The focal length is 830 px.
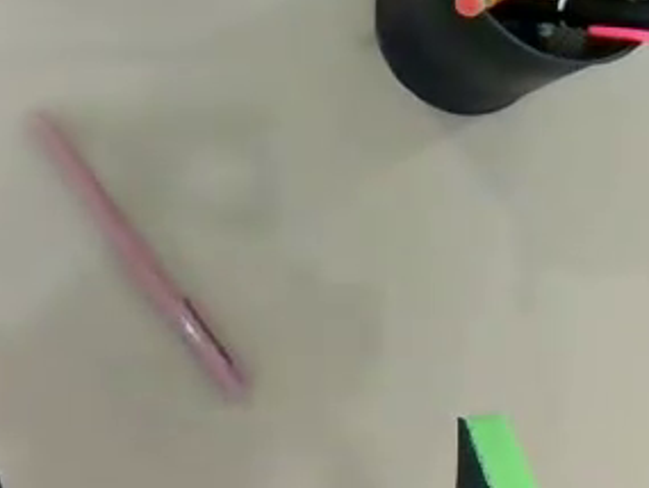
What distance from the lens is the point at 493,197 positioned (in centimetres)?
35.9

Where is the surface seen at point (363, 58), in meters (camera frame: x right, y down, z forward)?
(0.018, -0.079, 0.348)

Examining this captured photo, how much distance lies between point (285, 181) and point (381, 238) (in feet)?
0.154

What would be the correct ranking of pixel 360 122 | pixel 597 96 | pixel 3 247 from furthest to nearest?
1. pixel 597 96
2. pixel 360 122
3. pixel 3 247

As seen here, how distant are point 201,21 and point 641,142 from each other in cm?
21.1

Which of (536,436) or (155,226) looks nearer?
(155,226)

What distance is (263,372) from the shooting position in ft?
1.108

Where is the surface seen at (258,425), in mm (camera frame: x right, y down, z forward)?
(-26, 75, 337)

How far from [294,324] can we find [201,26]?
13.0 cm

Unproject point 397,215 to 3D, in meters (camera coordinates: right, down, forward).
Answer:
(0.031, -0.012, 0.350)

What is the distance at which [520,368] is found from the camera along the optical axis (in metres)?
0.361

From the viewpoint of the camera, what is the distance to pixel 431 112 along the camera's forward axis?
0.354 m

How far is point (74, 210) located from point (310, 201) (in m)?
0.097

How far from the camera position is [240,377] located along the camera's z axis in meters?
0.336

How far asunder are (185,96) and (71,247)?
3.05 inches

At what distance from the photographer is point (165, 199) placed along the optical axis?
1.085ft

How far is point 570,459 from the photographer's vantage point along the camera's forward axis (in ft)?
1.201

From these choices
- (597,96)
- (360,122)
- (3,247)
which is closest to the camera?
(3,247)

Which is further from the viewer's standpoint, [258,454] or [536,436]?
[536,436]

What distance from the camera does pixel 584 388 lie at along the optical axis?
0.367 metres

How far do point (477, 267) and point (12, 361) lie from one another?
0.200 m

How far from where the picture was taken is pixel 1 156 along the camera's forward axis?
0.317 m
